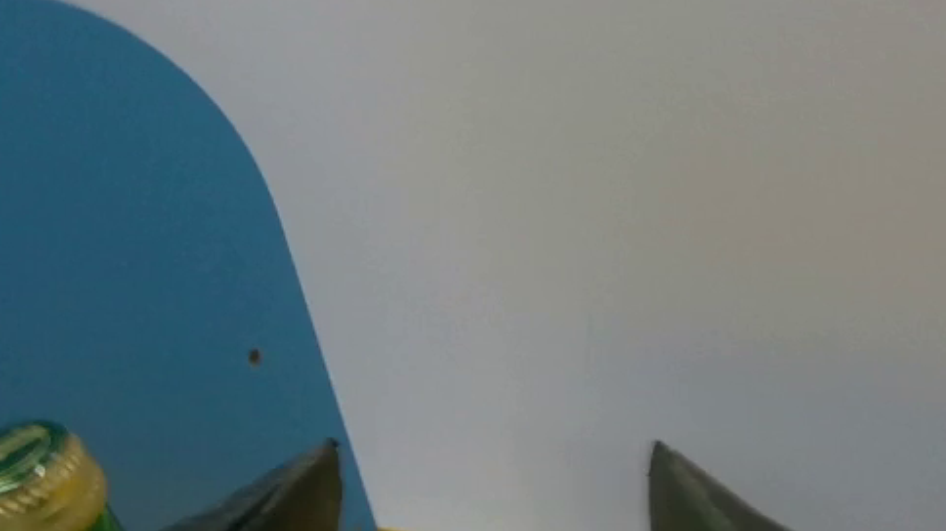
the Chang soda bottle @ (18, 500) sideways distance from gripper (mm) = 87 left
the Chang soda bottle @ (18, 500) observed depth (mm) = 140
